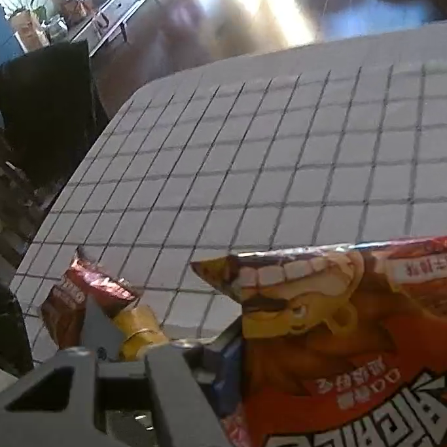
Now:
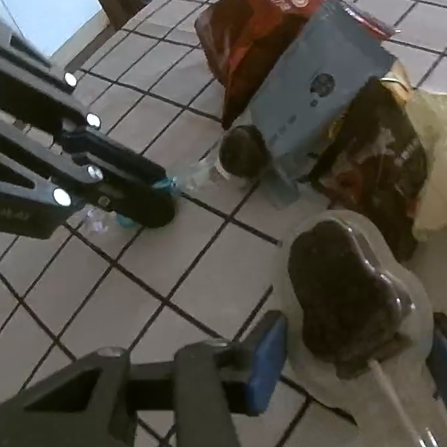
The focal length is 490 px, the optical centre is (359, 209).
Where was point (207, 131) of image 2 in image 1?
hidden
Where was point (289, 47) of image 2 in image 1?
[83, 329]
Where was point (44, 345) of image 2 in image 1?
out of view
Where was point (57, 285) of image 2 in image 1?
out of view
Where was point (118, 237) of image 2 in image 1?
out of view
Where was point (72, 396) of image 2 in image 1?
on the gripper
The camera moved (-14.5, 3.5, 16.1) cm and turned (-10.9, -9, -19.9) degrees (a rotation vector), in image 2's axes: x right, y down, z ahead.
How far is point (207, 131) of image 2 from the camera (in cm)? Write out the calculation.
In image 1: hidden, so can't triangulate
Depth ≈ 25.6 cm
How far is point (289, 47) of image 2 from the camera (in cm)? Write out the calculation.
In image 1: (83, 329)
Lens distortion: too large to triangulate
Depth ≈ 22.9 cm
